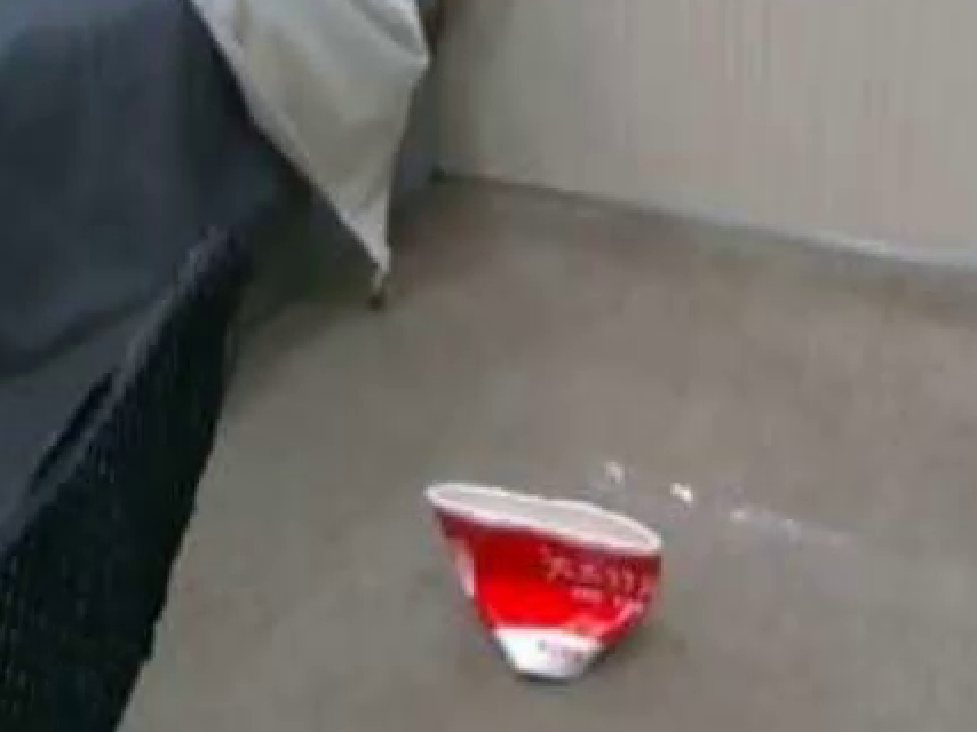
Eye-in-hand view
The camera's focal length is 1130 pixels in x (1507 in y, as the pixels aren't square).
Measured along its longest side, the crushed red-and-white cup is about 12.7 centimeters.
